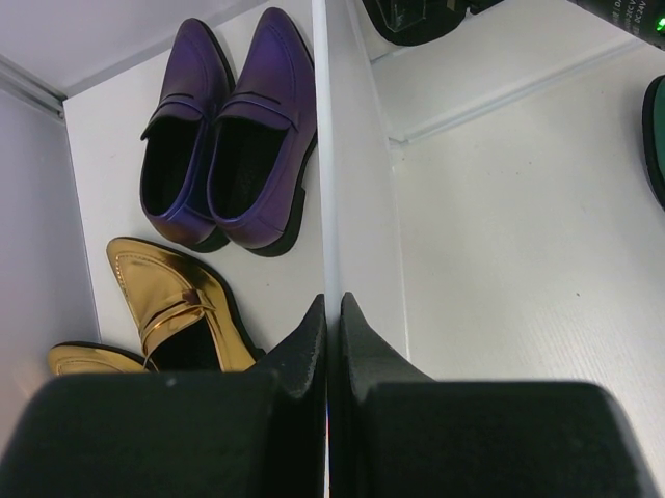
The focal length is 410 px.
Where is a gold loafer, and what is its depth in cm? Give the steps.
Pixel: (183, 308)
Edge pixels: (138, 325), (225, 281)
Span in the image = sqrt((225 - 138)**2 + (325 - 281)**2) = 97 px
Real span ~ 10.3 cm
Depth = focal length * real span / span in the image = 410 * 10.3 / 97 = 43.5 cm
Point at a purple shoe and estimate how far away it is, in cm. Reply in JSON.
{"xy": [266, 121], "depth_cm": 41.5}
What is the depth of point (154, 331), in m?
0.409
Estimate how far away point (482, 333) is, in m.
0.414
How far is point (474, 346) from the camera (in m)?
0.414
